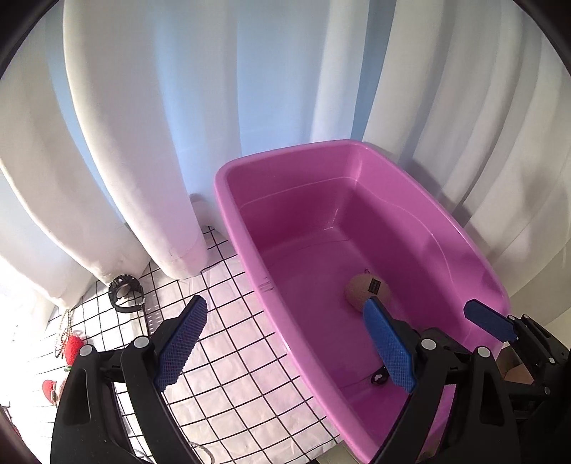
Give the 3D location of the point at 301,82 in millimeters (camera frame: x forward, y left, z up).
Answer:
(258, -23, 225)

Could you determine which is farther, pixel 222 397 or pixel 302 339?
pixel 222 397

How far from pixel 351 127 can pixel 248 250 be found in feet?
0.91

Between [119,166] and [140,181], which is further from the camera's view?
[140,181]

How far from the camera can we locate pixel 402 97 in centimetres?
25.6

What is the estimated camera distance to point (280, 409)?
238mm

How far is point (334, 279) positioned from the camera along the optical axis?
1.227ft

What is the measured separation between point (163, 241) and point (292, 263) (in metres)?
0.22

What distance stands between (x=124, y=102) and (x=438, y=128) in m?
0.47

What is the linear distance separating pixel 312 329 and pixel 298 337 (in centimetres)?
19.7

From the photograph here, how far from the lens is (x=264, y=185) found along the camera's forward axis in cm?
29.5

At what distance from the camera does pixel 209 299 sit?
33.5cm

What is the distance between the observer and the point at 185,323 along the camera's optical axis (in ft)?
0.28

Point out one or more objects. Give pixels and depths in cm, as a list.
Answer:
- beige round pouch [360,289]: 32.1 cm
- cloth [228,343]: 29.6 cm
- pink plastic tub [228,200]: 21.2 cm
- black wristwatch [126,293]: 30.4 cm

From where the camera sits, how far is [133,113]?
0.14m

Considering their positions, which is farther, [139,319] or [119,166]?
[139,319]

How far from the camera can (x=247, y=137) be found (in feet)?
1.01

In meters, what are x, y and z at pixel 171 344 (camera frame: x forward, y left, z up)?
(0.073, 0.046, -0.043)
